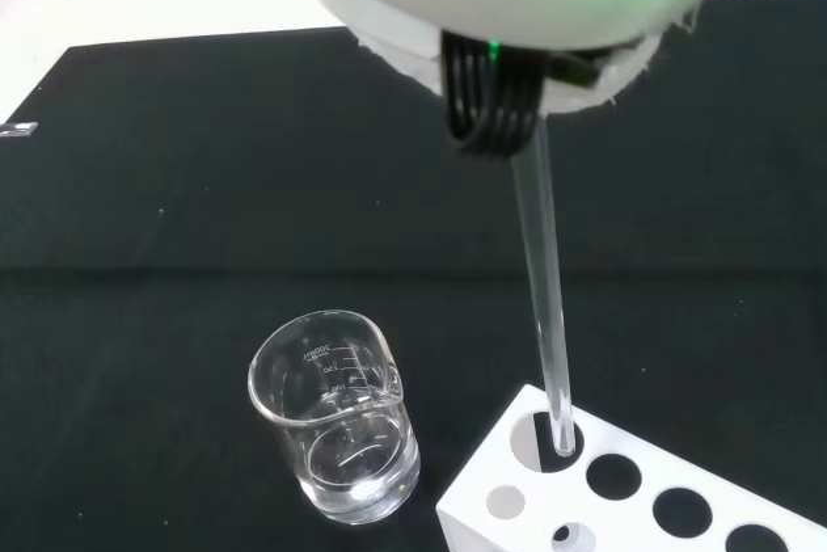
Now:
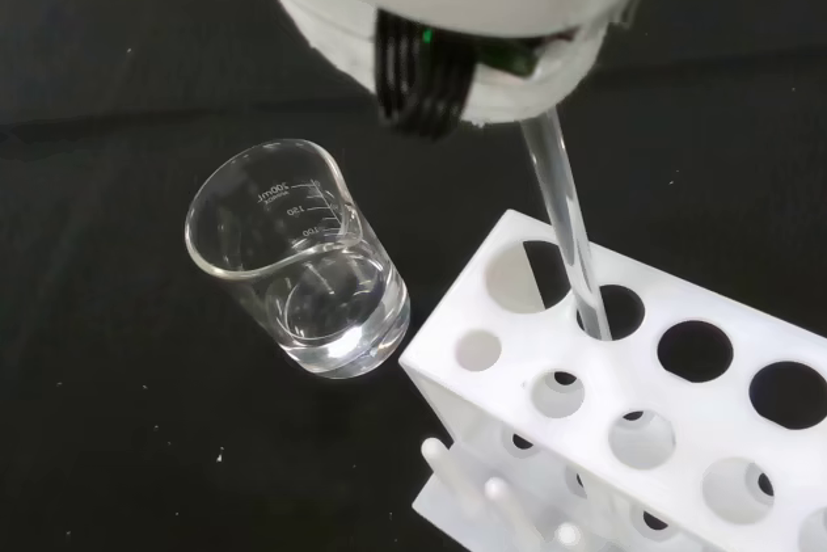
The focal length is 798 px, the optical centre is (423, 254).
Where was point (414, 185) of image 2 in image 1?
[422, 353]
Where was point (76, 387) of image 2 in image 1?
[97, 519]
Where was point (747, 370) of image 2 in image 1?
[724, 529]
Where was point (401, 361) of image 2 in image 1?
[437, 507]
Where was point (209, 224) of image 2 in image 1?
[265, 376]
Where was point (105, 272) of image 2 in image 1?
[130, 410]
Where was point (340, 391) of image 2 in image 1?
[354, 535]
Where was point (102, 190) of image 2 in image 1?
[130, 335]
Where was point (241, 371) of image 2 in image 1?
[259, 512]
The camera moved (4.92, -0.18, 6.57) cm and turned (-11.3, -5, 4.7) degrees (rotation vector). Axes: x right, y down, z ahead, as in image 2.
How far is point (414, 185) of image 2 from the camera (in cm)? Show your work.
Match in image 1: (422, 353)
Lens distortion: small
Corrected for the turn = (422, 353) rotated by (11.3, 5, -4.7) degrees = (493, 192)
Parallax in x = 493 - 414 = 79 px
Pixels from centre = 493 - 423 = 70 px
Depth = (focal length * move right - pixels from centre * move ahead) / parallax = (798 * 4.92 - 70 * 6.57) / 79 = (3926.16 - 459.9) / 79 = 3466.26 / 79 = 43.9 cm
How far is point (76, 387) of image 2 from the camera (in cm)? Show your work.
Match in image 1: (97, 519)
Lens distortion: small
Corrected for the turn = (97, 519) rotated by (11.3, 5, -4.7) degrees = (203, 369)
Parallax in x = 203 - 76 = 127 px
Pixels from centre = 203 - 423 = -220 px
Depth = (focal length * move right - pixels from centre * move ahead) / parallax = (798 * 4.92 - (-220) * 6.57) / 127 = (3926.16 - (-1445.4)) / 127 = 5371.56 / 127 = 42.3 cm
